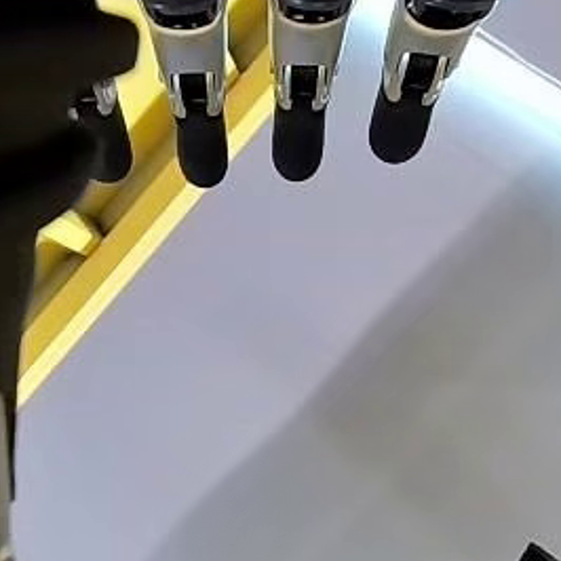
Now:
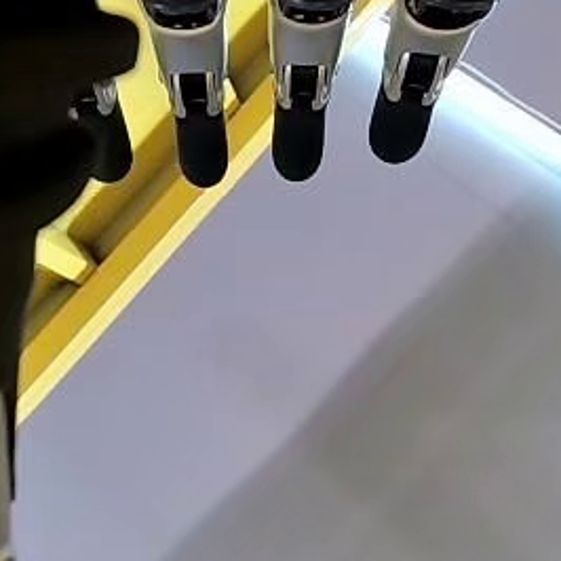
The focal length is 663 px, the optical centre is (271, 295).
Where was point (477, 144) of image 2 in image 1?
[489, 112]
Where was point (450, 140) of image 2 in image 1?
[461, 111]
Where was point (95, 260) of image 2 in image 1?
[101, 232]
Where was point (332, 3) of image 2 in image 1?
on the gripper
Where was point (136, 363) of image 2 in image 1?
[148, 334]
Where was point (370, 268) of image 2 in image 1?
[378, 238]
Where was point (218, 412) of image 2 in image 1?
[228, 381]
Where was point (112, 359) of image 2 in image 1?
[125, 330]
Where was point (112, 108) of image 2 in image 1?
on the gripper
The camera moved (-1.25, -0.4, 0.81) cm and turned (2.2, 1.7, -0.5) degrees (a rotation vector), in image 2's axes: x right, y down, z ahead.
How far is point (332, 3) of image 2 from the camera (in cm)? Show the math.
Same point in image 1: it moves with the camera, so can't triangulate
Depth by eye: about 13.1 cm
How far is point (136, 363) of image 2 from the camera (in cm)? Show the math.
Same point in image 1: (148, 334)
Lens distortion: small
Corrected for the turn = (148, 334) rotated by (-2.2, -1.7, 0.5) degrees = (127, 359)
Parallax in x = 127 - 136 = -9 px, too small to triangulate
Depth by eye: about 77.0 cm
